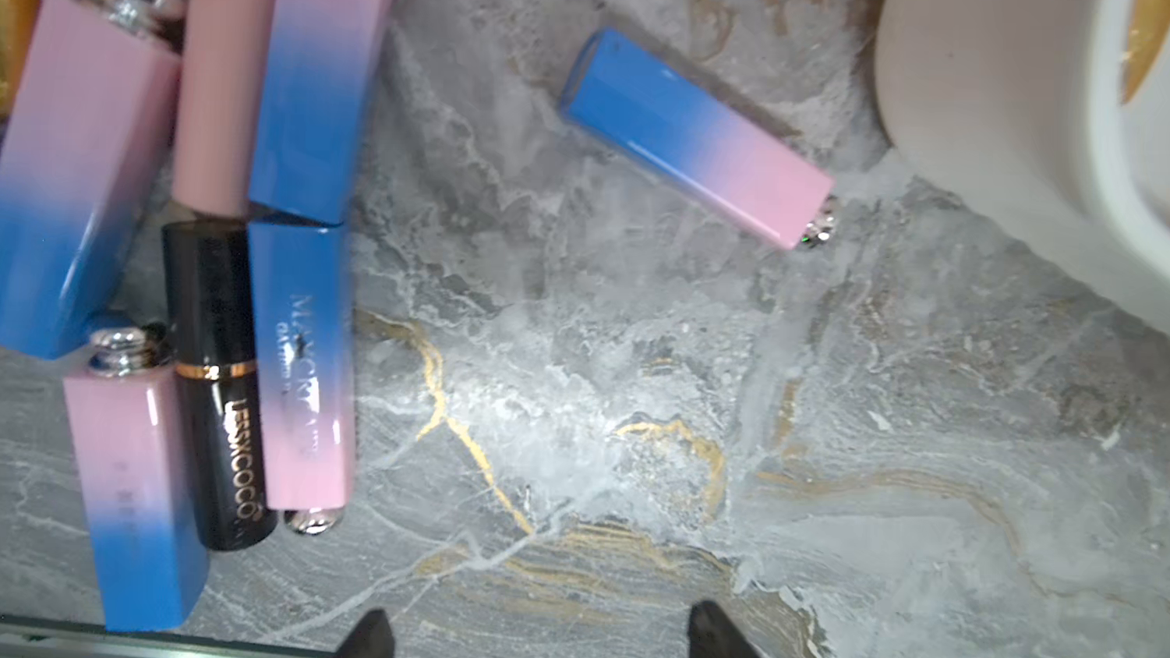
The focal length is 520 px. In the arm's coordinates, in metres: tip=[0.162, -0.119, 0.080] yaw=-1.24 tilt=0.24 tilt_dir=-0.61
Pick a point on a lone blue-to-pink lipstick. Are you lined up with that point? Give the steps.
Lone blue-to-pink lipstick: pixel (694, 139)
Going straight down, the gripper lands at: (498, 431)
Gap right in the image ≈ 0.046 m
Gap up in the image ≈ 0.079 m
Image right, in the arm's axes = (cos(yaw), sin(yaw)) = (cos(-1.24), sin(-1.24)) = (0.325, -0.946)
Image up, in the arm's axes = (-sin(yaw), cos(yaw)) = (0.946, 0.325)
Move = gap right × image right + gap up × image up = 0.046 × (0.325, -0.946) + 0.079 × (0.946, 0.325) = (0.090, -0.018) m
Goal = tip + move = (0.162, -0.119) + (0.090, -0.018) = (0.252, -0.137) m
Length of the move = √(0.090² + (-0.018)²) = 0.092 m
Lined up (within 0.02 m)? 0.092 ≥ 0.02, so no
